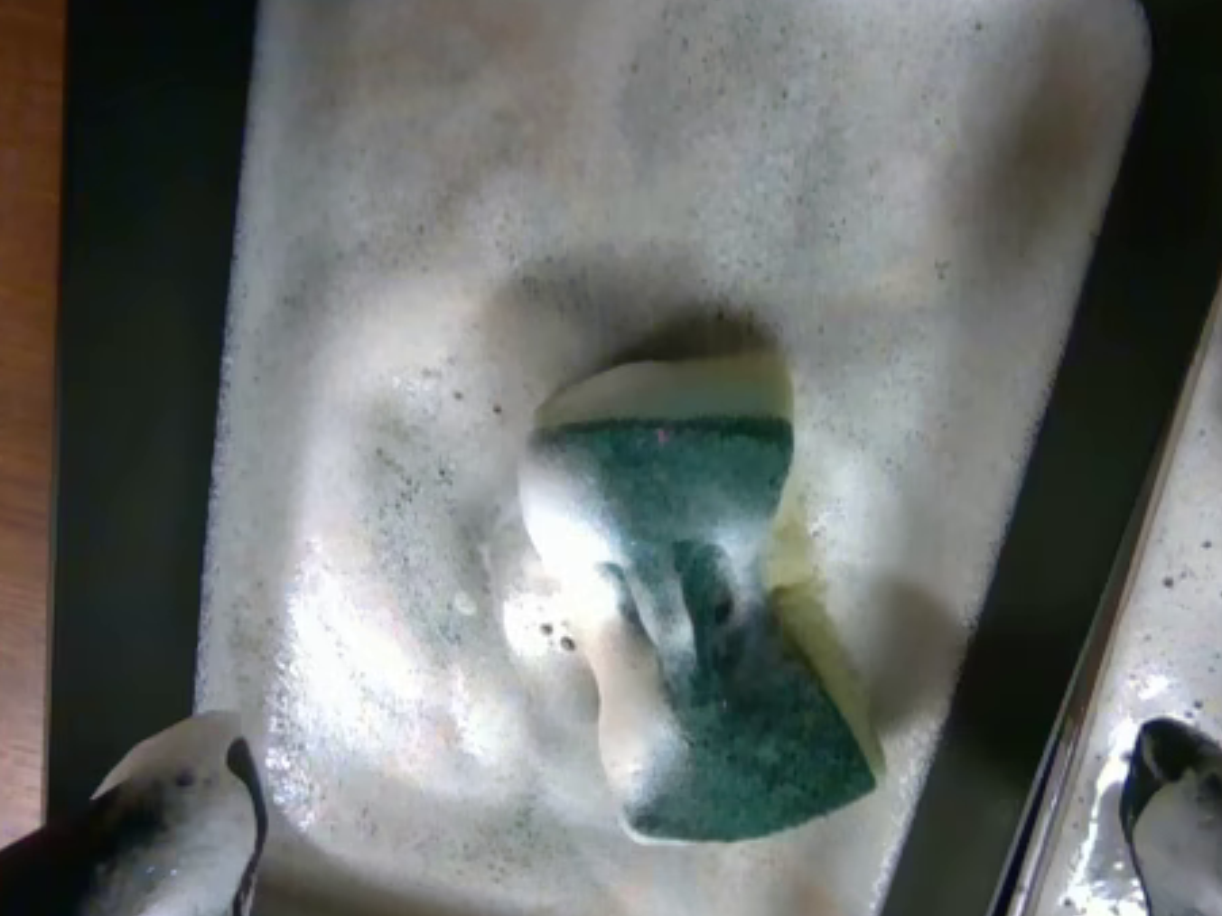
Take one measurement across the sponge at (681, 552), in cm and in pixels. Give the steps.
Physical size: about 9.4 cm
Opposite edges: (635, 363), (751, 834)
Apparent size = sqrt((751 - 635)^2 + (834 - 363)^2) = 485 px
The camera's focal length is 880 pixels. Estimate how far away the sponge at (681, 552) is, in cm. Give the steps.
Depth = focal length * physical size / apparent size = 880 * 9.4 / 485 = 17.1 cm
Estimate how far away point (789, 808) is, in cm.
16.9
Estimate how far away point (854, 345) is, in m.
0.177
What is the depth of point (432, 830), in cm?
21.5
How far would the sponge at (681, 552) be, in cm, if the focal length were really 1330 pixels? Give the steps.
Depth = focal length * physical size / apparent size = 1330 * 9.4 / 485 = 25.8 cm
